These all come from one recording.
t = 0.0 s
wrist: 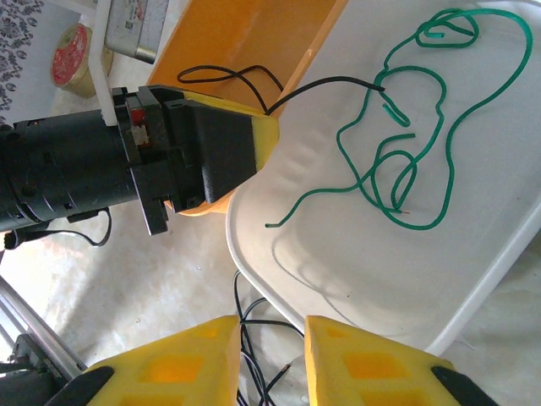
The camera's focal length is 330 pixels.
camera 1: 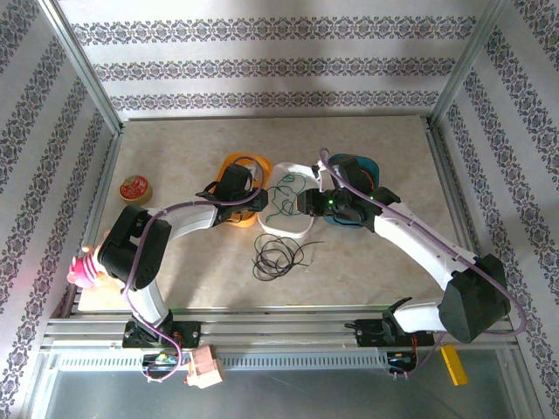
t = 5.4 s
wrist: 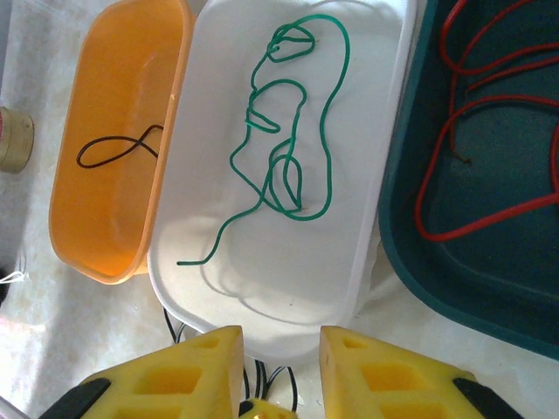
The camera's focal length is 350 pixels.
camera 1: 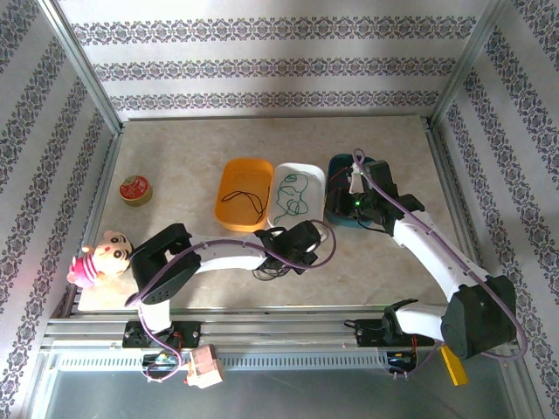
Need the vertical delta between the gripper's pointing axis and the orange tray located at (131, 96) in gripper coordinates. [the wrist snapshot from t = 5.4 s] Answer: The orange tray located at (131, 96) is 2.4 centimetres up.
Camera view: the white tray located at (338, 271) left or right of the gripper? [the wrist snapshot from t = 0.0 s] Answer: Right, I think.
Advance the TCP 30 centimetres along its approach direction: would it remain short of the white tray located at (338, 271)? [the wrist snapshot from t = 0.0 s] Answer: no
